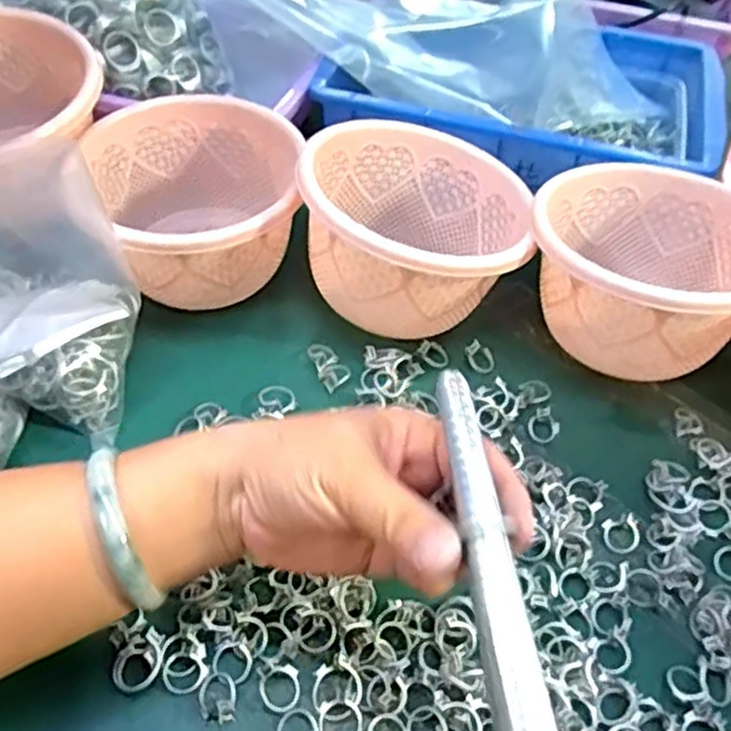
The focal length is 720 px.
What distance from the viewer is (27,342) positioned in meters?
0.397

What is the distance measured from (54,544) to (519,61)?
0.504 metres

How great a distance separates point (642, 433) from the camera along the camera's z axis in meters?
0.440

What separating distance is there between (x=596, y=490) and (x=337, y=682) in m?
0.174

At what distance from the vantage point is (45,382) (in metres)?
0.404

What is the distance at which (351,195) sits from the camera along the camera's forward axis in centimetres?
50.3

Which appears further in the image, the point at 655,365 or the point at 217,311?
the point at 217,311

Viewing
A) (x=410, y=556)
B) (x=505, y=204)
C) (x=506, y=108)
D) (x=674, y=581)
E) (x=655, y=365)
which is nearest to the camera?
(x=410, y=556)

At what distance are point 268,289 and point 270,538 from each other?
24.1 centimetres

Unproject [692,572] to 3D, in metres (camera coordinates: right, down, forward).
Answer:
(0.166, 0.105, 0.369)

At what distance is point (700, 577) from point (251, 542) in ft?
0.764

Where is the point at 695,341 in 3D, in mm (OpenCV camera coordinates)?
(187, -13, 411)

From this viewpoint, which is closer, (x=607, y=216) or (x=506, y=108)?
(x=607, y=216)

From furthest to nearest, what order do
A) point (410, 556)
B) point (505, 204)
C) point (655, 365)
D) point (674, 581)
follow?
point (505, 204) > point (655, 365) > point (674, 581) > point (410, 556)

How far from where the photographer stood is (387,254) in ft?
1.305

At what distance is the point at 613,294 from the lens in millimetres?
397

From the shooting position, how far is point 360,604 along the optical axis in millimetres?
355

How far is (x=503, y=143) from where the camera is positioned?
51.6cm

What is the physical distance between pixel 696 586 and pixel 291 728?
0.694 feet

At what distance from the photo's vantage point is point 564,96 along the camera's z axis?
0.577 metres

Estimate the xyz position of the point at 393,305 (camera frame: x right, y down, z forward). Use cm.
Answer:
(1.6, -3.6, 43.0)

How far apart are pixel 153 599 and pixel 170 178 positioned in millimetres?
335
